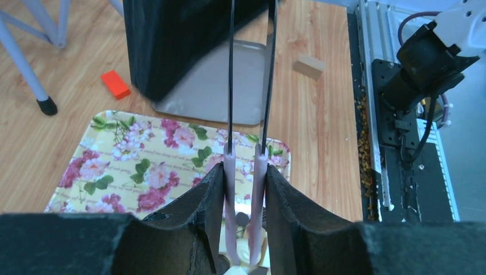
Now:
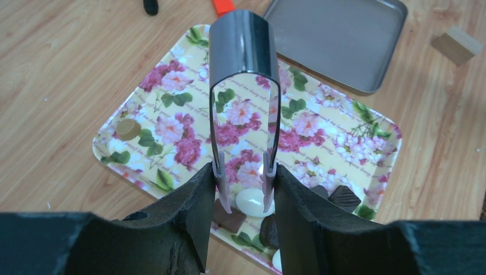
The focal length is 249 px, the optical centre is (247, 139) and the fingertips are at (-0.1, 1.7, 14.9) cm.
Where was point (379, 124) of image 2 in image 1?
[272, 146]
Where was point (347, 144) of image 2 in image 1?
[252, 170]
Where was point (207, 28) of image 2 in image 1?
[109, 113]
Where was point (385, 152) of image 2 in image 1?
[282, 166]
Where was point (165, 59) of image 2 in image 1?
[77, 152]
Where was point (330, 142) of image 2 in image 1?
[240, 174]
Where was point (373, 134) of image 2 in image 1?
[270, 154]
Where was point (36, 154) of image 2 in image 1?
out of view
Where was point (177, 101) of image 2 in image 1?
[100, 185]
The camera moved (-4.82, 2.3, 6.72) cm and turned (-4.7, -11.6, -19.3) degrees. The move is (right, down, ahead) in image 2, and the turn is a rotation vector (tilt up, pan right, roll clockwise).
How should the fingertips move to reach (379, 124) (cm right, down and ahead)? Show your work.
Match in image 1: (272, 146)
Lens distortion: small
Without the rotation = (272, 146) rotated by (4.7, 11.6, 19.3) degrees = (323, 143)
Disparity in x = 323 - 379 = -56 px
Pixels from centre = 323 - 247 = 76 px
Depth = (focal length * move right - pixels from centre * move ahead) / disparity = (249 * (-4.82) - 76 * 6.72) / (-56) = (-1200.18 - 510.72) / (-56) = -1710.9 / (-56) = 30.6 cm
Right of the camera = (x - centre x) * depth / focal length = (379 - 247) * 30.6 / 249 = 16.2 cm
Down from the camera = (y - centre y) * depth / focal length = (124 - 139) * 30.6 / 249 = -1.8 cm
Offset = (right, down, depth) - fingertips = (16.2, -1.8, 30.6) - (-0.1, 1.7, 14.9) = (16.3, -3.5, 15.7) cm
Would the fingertips close on that exact spot? no
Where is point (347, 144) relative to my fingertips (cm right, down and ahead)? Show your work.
Match in image 1: (252, 170)
Lens distortion: small
Without the rotation = (252, 170) rotated by (4.7, 11.6, 19.3) degrees = (295, 159)
Disparity in x = 295 - 347 = -52 px
Pixels from centre = 295 - 247 = 48 px
Depth = (focal length * move right - pixels from centre * move ahead) / disparity = (249 * (-4.82) - 48 * 6.72) / (-52) = (-1200.18 - 322.56) / (-52) = -1522.74 / (-52) = 29.3 cm
Right of the camera = (x - centre x) * depth / focal length = (347 - 247) * 29.3 / 249 = 11.8 cm
Down from the camera = (y - centre y) * depth / focal length = (144 - 139) * 29.3 / 249 = 0.6 cm
Offset = (right, down, depth) - fingertips = (11.8, 0.6, 29.3) - (-0.1, 1.7, 14.9) = (11.9, -1.1, 14.4) cm
Would the fingertips close on that exact spot? no
